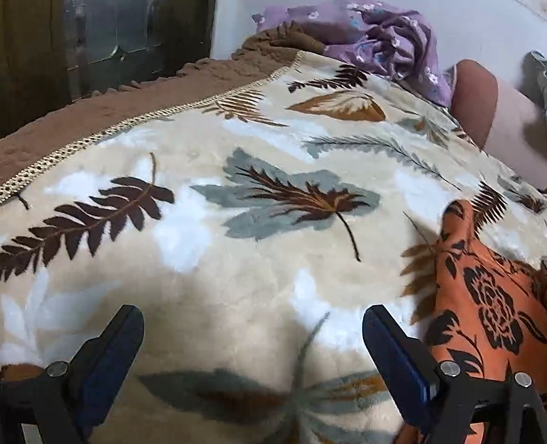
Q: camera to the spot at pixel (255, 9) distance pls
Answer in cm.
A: Roughly 87.9 cm.
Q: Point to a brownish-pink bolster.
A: (486, 109)
